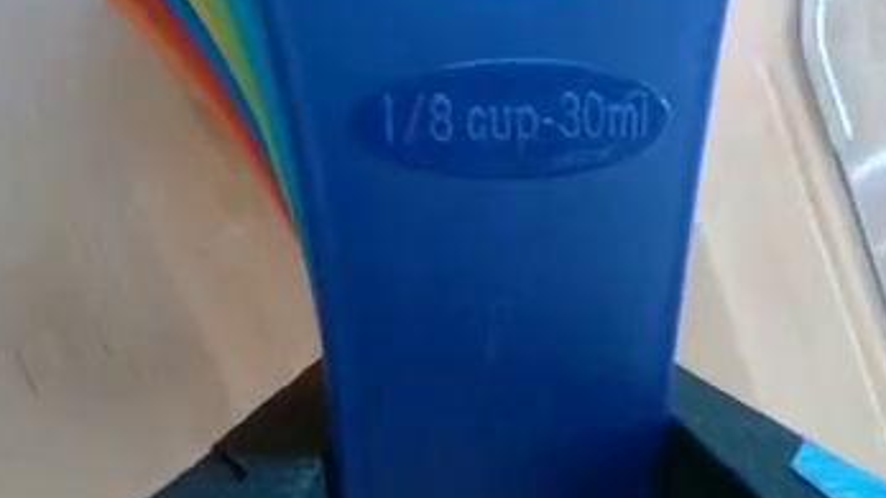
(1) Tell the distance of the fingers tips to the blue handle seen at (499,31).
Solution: around 5.7 cm
